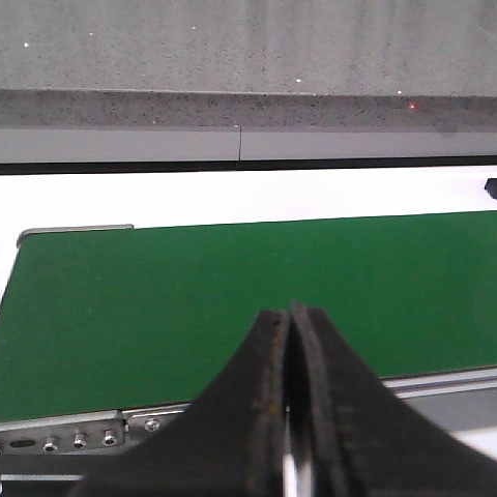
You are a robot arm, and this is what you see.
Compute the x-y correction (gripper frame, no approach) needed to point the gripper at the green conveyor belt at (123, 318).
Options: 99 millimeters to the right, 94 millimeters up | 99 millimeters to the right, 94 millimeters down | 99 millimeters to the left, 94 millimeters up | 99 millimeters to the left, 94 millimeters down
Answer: 99 millimeters to the left, 94 millimeters down
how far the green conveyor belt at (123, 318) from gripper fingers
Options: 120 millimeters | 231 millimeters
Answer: 231 millimeters
